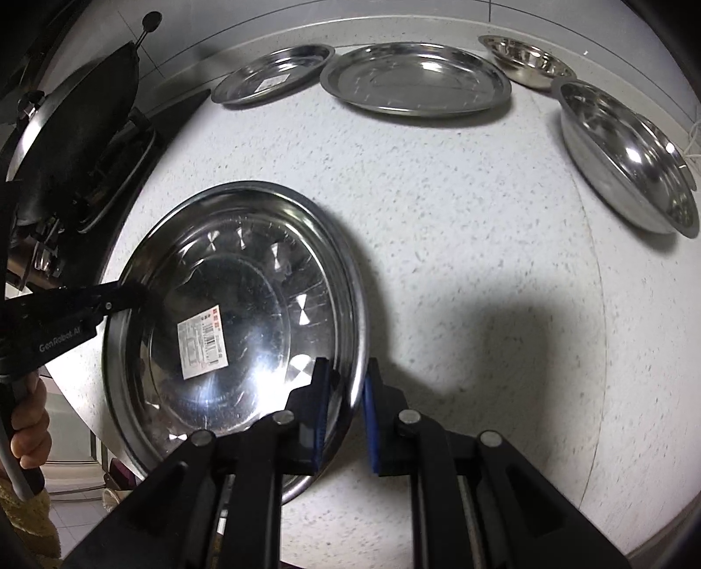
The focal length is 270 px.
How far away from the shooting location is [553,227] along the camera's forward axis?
0.433 ft

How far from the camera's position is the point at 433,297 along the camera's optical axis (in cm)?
13.4

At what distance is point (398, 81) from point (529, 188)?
0.172 metres

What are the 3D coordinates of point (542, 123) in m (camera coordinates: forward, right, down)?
(0.162, 0.180, -0.160)

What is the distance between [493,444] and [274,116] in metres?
0.292

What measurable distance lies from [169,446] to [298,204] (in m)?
0.160

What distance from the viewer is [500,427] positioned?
106 mm

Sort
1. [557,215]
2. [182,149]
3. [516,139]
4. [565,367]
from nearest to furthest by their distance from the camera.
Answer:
[565,367] → [557,215] → [516,139] → [182,149]

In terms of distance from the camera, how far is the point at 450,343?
0.409 feet

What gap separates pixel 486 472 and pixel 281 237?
141mm

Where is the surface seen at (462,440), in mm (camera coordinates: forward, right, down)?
(68, 35, 44)

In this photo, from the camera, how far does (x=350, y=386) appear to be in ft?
0.351

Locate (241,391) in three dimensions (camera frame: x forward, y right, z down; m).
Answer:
(0.125, -0.055, 0.049)

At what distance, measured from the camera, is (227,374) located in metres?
0.129

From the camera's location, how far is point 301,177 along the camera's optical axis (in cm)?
17.7

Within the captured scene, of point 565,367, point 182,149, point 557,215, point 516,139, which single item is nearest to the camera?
point 565,367

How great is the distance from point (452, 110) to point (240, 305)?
0.198 meters

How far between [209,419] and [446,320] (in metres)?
0.136

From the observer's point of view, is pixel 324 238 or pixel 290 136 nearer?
pixel 324 238

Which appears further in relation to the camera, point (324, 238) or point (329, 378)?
point (324, 238)

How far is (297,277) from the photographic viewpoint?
137 mm

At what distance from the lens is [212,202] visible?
0.477ft
